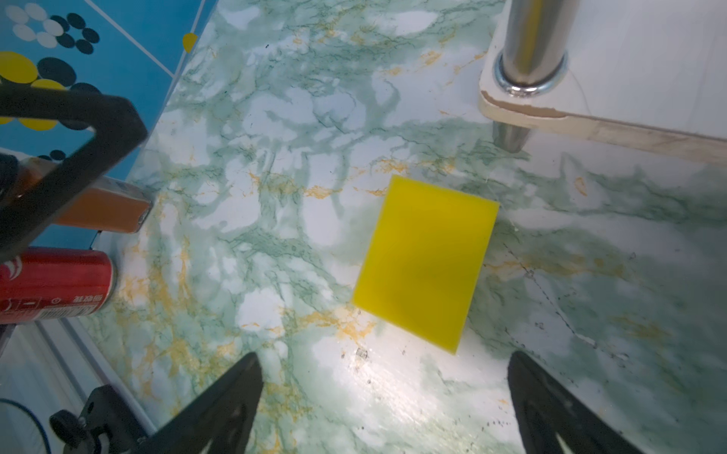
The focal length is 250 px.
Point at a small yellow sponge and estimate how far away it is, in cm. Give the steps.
Location: (420, 270)
Opposite edges: (369, 246), (477, 278)
Apparent span = √((477 - 369)² + (278 - 246)²) = 113 px
Actual span ≈ 6.8 cm
Depth = focal length · actual span / apparent span = 250 · 6.8 / 113 = 15.0 cm
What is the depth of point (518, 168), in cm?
17.6
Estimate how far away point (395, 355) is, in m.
0.179
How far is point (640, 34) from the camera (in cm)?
10.8
